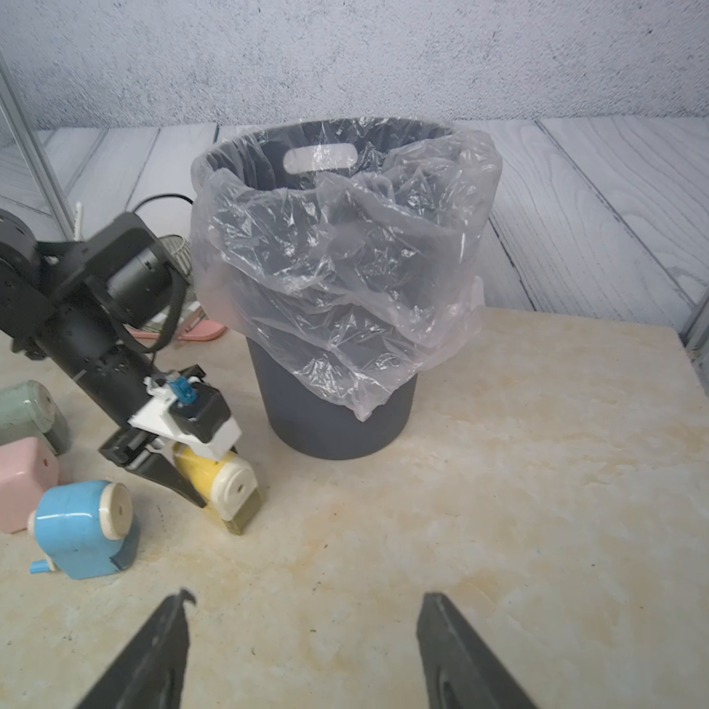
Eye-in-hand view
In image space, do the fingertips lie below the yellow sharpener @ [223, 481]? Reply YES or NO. YES.
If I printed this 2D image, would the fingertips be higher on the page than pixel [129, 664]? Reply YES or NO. YES.
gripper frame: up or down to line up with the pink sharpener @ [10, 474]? Down.
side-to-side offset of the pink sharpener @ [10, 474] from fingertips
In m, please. 0.287 meters to the left.
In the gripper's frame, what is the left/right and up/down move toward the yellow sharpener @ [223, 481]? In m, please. 0.077 meters to the left and 0.142 meters down.
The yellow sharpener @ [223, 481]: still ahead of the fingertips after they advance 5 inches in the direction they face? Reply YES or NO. YES
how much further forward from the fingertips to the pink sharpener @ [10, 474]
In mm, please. 235 millimeters.
